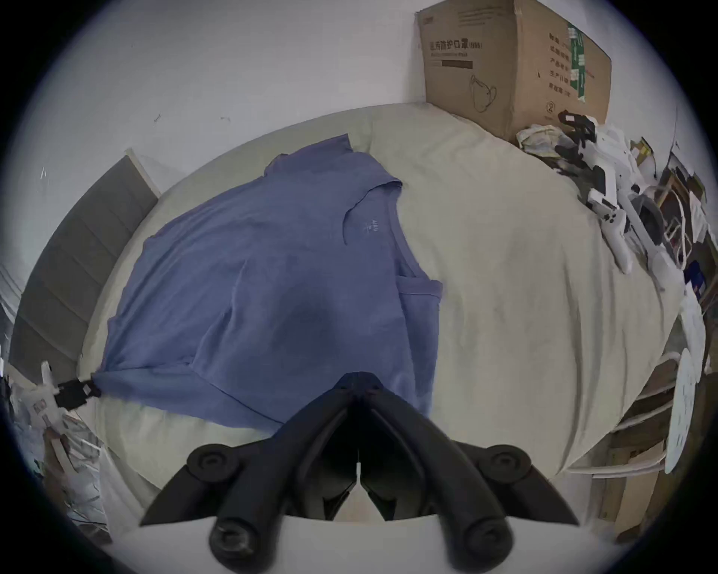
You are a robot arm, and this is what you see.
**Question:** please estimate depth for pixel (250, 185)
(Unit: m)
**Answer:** Close to 0.399 meters.

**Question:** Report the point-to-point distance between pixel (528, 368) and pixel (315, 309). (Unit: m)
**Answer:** Close to 0.204 meters.

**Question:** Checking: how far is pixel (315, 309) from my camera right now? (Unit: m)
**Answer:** Pixel (315, 309) sits about 0.196 meters away.

